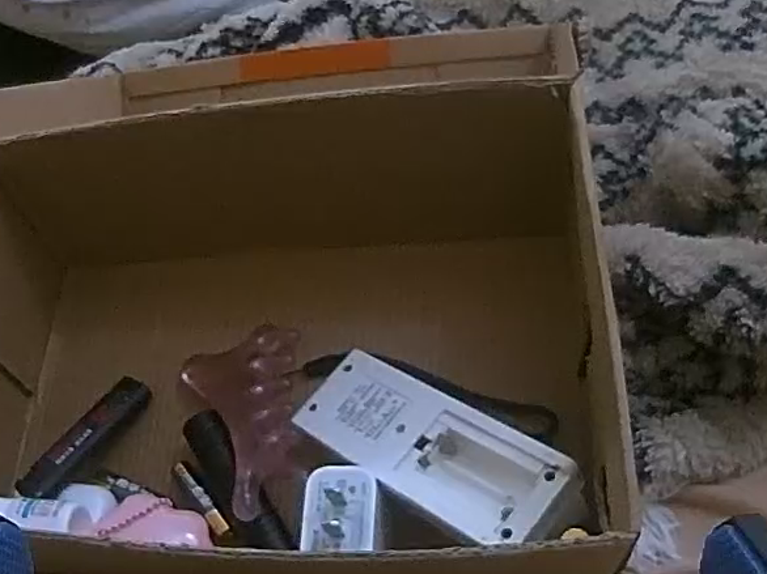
[request] To drag a selection box from the center of the white charger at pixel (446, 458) to the center of the black-and-cream patterned throw in top-origin pixel coordinates, would the y displacement be negative or positive?
A) negative B) positive
[reply] A
[request] Suppose the black-and-cream patterned throw is moved to where the white charger now sits. Which way does it go in the image, left or right?
A) left B) right
[reply] A
[request] Say someone nudges the black-and-cream patterned throw straight toward the middle of the picture. Would it slide right or left?
A) right B) left
[reply] B
